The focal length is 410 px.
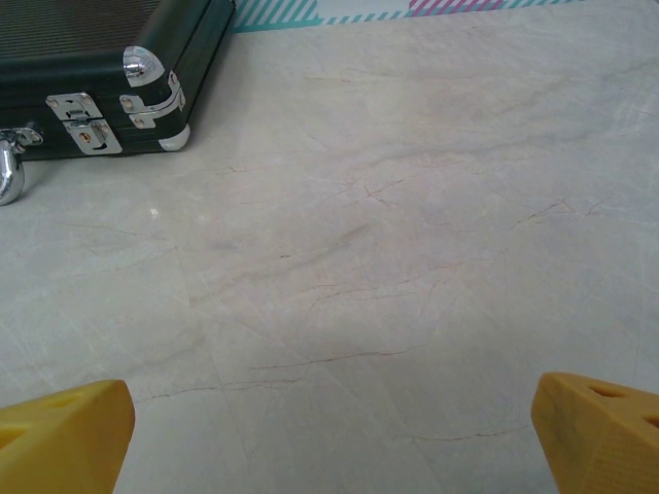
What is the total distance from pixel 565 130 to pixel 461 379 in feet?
0.570

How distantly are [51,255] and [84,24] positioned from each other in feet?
0.480

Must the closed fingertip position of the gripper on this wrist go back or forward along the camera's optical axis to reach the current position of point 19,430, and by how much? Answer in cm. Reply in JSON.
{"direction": "back", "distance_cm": 2.2}

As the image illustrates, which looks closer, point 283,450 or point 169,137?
point 283,450

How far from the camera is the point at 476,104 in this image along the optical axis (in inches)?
10.43

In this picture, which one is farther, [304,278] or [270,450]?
[304,278]

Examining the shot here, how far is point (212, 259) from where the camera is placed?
8.11 inches

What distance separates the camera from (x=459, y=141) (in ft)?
0.799

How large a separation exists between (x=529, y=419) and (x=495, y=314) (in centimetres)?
4.3

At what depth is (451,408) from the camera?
0.150m

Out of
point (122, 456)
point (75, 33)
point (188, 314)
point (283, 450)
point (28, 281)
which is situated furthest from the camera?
point (75, 33)

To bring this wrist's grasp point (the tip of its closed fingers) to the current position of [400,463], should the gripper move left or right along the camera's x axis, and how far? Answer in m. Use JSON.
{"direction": "right", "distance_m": 0.025}

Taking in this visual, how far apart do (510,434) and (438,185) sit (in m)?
0.129

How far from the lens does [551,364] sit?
15.6 centimetres

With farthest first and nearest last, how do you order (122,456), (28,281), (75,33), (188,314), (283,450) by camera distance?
(75,33) > (28,281) > (188,314) > (283,450) > (122,456)

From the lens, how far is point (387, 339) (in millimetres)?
169

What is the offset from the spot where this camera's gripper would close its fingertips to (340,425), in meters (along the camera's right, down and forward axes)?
(0.004, 0.031, 0.057)

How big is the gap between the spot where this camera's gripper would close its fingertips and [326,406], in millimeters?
67

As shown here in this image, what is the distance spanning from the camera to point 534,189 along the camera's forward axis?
0.213 metres

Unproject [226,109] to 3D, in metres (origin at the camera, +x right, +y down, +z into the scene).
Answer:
(-0.071, -0.100, 0.292)

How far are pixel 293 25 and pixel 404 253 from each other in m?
0.303

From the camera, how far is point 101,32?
0.238 metres

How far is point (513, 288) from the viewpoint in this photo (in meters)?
0.178

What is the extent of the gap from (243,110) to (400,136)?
0.115 metres

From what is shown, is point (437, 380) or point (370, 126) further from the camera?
point (370, 126)

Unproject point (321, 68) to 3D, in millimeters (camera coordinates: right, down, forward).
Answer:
(-2, -141, 315)

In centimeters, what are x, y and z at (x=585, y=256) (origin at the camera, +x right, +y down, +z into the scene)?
(12.0, 0.4, 18.4)
